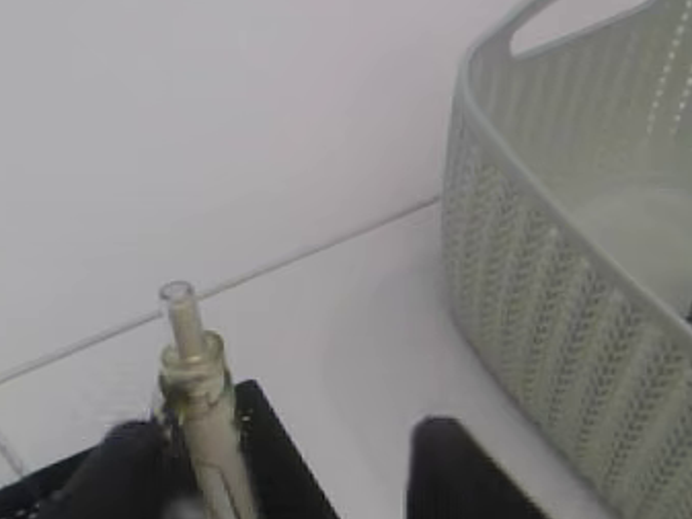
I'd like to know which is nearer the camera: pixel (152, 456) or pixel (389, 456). pixel (152, 456)
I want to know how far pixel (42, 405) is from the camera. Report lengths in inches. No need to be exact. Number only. 12
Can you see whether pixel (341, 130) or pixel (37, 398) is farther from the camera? pixel (341, 130)
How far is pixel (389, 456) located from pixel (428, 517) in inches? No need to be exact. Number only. 8
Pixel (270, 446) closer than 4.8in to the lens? Nope.
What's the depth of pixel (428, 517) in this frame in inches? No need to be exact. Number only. 4
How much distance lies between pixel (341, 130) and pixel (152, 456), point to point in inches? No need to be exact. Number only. 12
